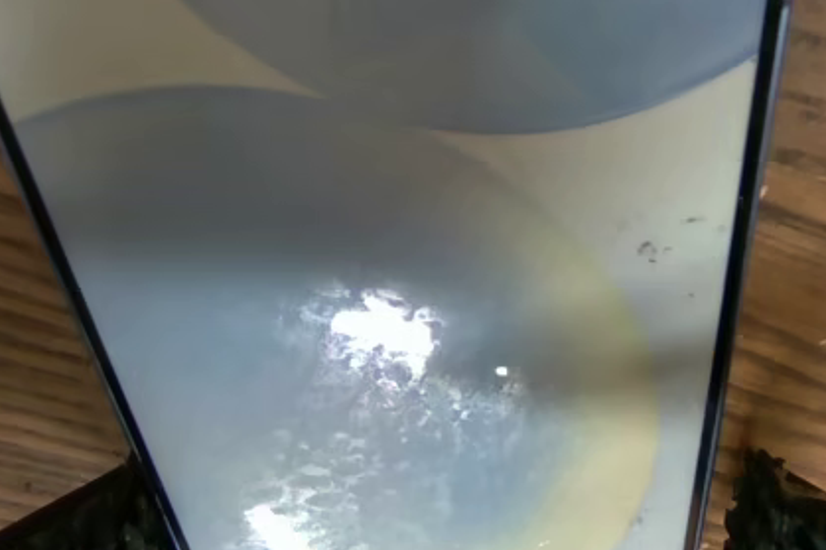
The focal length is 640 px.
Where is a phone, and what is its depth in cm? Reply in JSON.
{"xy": [383, 127], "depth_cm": 6.9}
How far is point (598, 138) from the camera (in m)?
0.070
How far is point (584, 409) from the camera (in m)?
0.088
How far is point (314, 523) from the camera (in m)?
0.096
